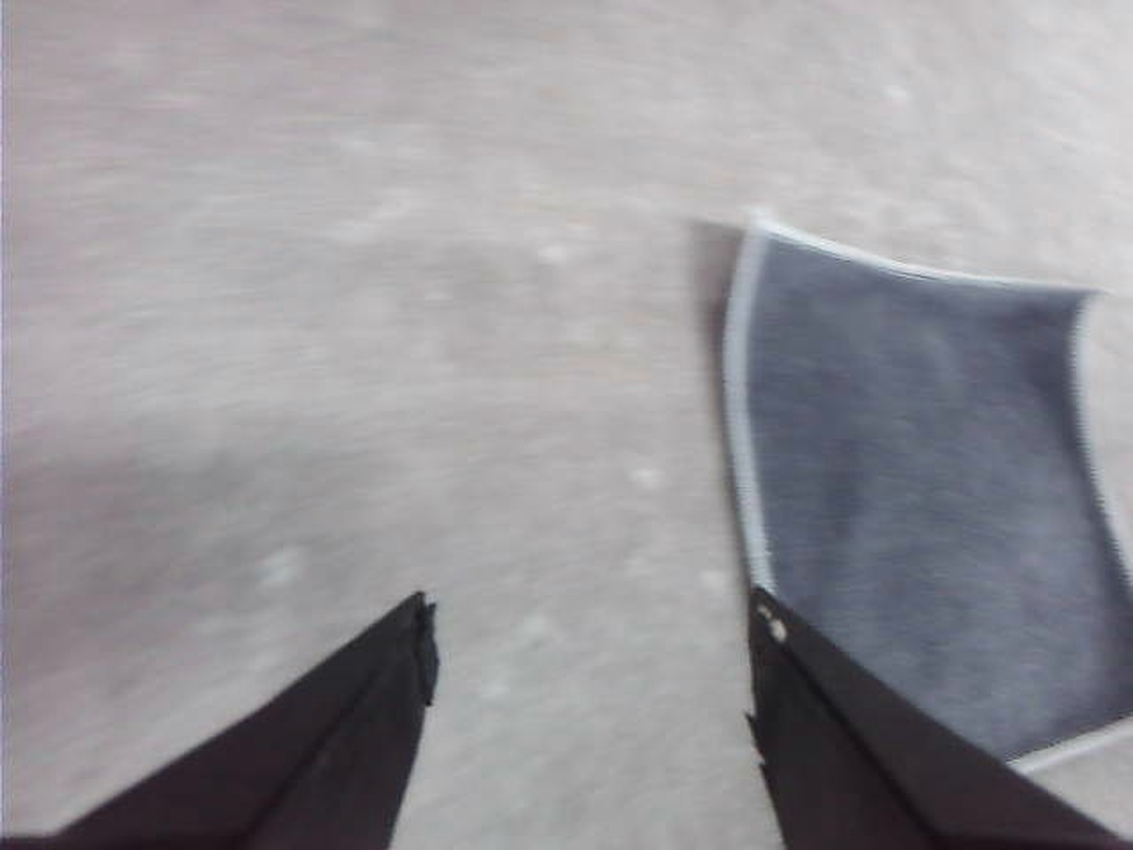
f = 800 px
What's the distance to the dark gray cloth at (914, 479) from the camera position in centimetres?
about 35.8cm
